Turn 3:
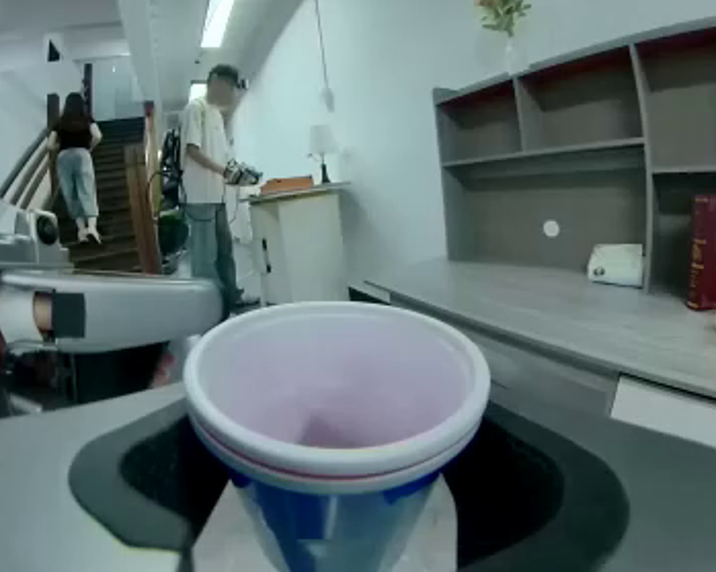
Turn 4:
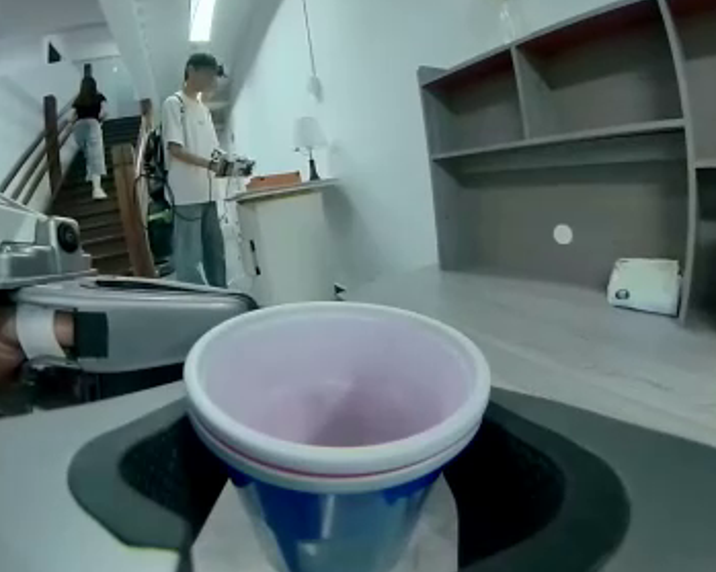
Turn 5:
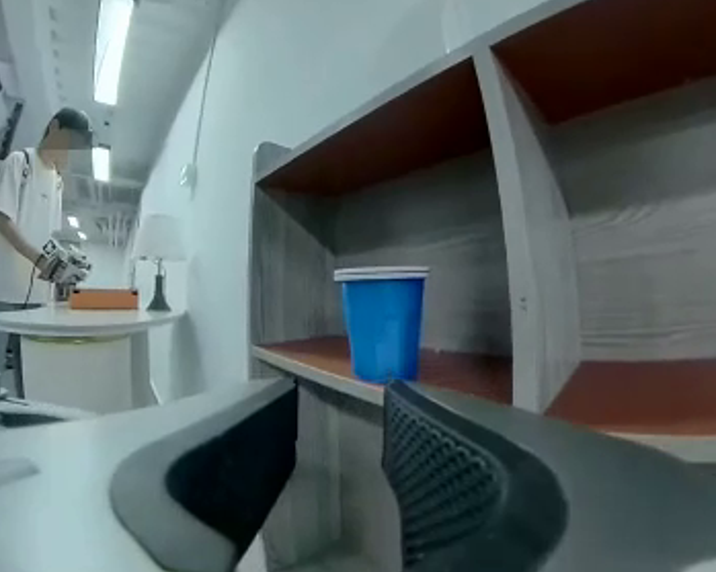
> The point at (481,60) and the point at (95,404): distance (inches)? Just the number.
38.3
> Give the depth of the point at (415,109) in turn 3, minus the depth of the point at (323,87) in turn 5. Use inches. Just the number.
26.8
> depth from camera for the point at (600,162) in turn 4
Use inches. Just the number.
21.4
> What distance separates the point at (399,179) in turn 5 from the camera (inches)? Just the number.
14.1
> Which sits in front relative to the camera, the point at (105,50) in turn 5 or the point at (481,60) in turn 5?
point at (481,60) in turn 5
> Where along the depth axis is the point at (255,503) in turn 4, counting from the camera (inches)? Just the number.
2.6
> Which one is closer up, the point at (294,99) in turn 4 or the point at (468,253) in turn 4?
point at (468,253) in turn 4
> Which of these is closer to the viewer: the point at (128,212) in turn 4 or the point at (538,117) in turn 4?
point at (538,117) in turn 4
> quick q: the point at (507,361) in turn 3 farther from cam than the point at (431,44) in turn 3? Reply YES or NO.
NO.
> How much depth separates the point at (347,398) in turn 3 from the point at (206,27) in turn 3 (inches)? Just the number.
66.3
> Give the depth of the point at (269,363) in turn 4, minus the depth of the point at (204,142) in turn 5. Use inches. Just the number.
-39.9
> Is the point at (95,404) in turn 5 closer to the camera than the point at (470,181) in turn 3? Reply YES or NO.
YES.
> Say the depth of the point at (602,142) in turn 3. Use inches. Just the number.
21.9
